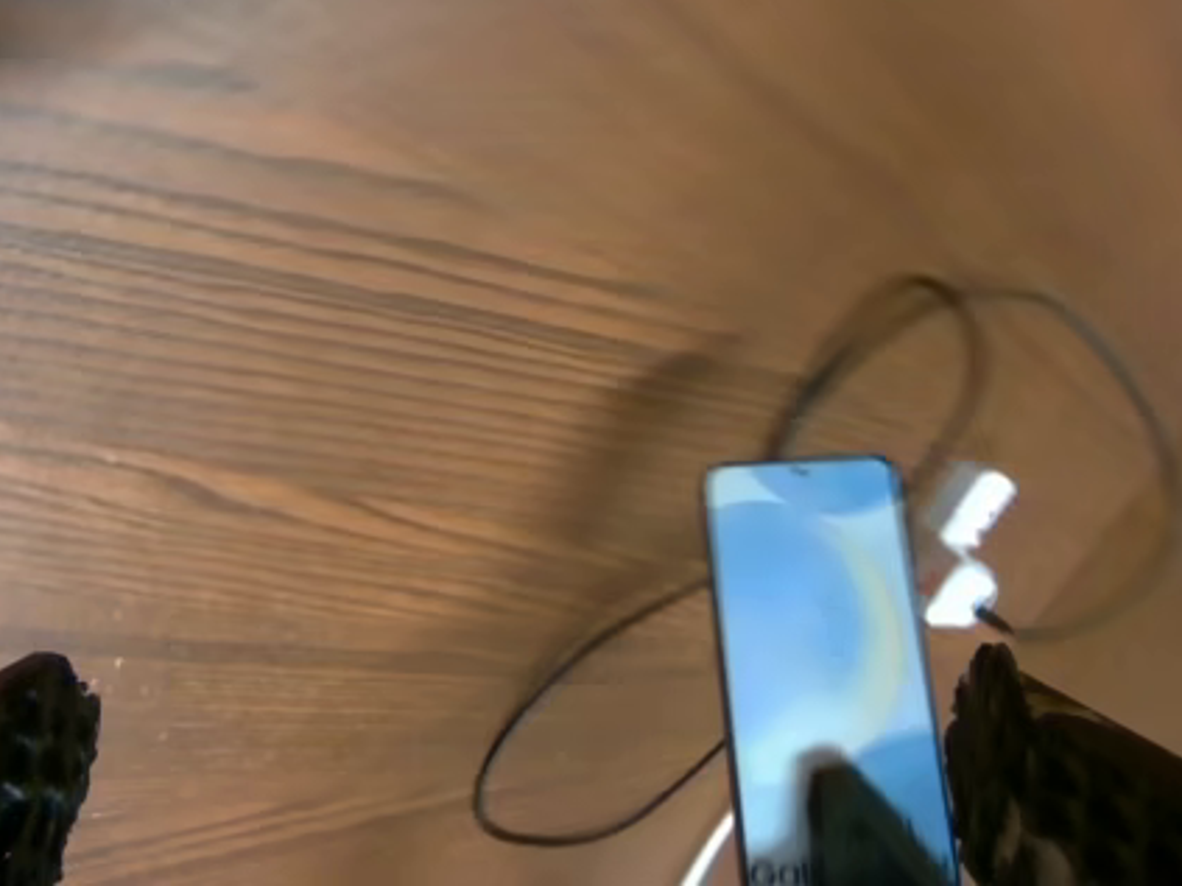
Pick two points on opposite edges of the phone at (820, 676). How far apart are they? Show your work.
True size ~ 7.5 cm
Edge pixels: (724, 686), (925, 666)
Size in the image = sqrt((925 - 724)**2 + (686 - 666)**2) = 202 px
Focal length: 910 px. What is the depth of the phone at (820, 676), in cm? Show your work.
Distance from the camera = focal length * true size / size in the image = 910 * 7.5 / 202 = 33.8 cm
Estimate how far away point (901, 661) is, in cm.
33.1
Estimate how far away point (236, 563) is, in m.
0.341
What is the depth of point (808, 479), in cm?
34.7
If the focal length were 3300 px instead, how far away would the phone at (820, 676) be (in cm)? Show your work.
Distance from the camera = focal length * true size / size in the image = 3300 * 7.5 / 202 = 122.5 cm
